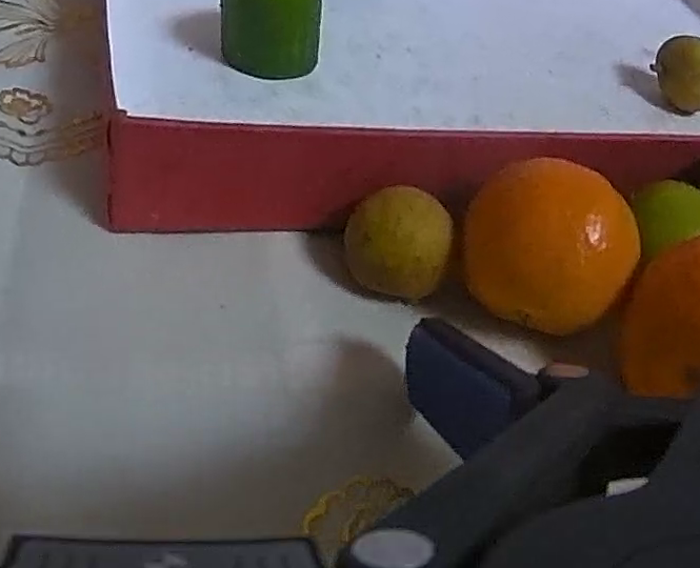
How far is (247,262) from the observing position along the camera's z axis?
0.614 feet

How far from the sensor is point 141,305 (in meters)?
0.171

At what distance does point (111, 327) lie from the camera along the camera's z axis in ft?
0.539

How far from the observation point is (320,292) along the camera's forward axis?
18.5cm

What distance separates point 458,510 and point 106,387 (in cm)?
9.7

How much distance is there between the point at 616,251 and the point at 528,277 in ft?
0.071

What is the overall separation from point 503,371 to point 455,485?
40 mm

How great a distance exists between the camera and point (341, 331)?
177 millimetres

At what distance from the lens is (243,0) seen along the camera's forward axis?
225 millimetres

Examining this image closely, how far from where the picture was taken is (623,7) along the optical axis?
357mm

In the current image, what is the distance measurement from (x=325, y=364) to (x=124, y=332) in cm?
4.4

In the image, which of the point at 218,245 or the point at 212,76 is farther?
the point at 212,76

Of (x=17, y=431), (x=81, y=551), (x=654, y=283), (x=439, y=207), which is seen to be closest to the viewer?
(x=81, y=551)

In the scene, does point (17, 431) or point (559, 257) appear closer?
point (17, 431)

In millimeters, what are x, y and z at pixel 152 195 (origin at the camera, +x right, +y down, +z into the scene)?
(-46, -20, 177)

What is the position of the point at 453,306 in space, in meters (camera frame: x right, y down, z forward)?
(0.025, 0.006, 0.190)

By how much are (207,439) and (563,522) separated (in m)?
0.093

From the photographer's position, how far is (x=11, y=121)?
207mm

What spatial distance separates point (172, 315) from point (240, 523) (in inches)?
2.10

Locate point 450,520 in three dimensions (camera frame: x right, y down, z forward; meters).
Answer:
(0.010, 0.023, 0.074)

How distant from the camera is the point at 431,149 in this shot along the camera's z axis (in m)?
0.185

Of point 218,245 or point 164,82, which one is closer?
point 218,245

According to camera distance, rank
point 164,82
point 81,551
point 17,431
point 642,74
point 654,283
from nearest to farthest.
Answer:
point 81,551
point 17,431
point 654,283
point 164,82
point 642,74
